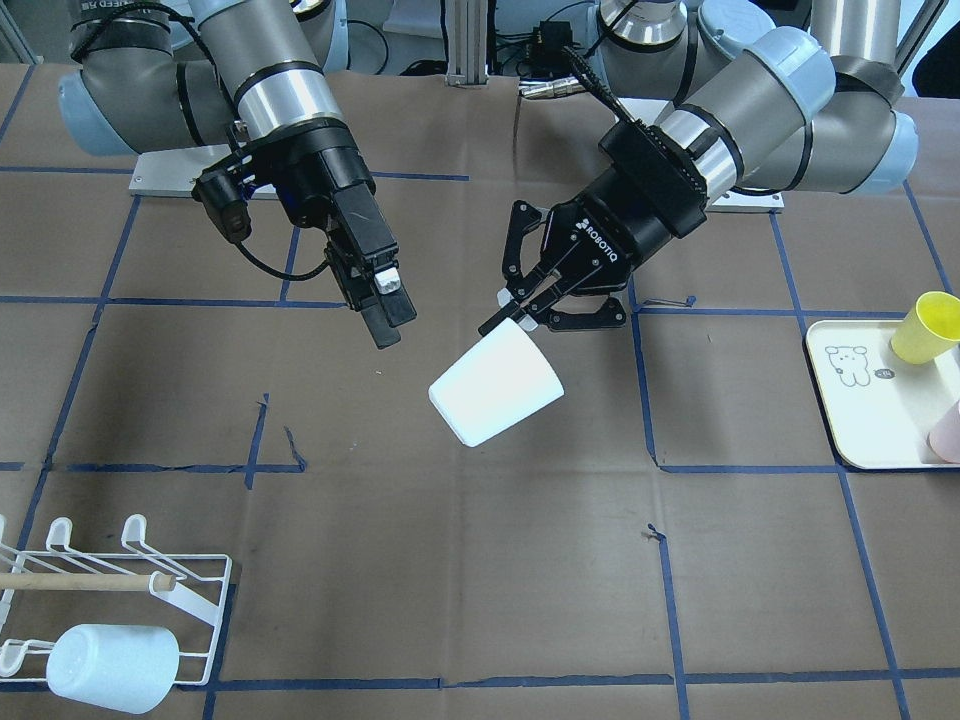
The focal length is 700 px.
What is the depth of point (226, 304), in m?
0.954
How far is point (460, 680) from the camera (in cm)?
73.7
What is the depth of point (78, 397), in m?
0.876
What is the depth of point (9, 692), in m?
0.713
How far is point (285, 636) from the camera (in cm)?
74.8
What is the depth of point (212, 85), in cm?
62.5
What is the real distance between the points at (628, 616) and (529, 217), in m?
0.473
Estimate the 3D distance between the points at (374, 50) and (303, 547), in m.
1.950
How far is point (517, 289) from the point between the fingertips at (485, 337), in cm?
4.5
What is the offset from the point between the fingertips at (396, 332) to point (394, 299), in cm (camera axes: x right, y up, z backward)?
0.8, 2.2, 5.4
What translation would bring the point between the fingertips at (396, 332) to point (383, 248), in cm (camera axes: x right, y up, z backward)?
0.2, 5.7, 6.7
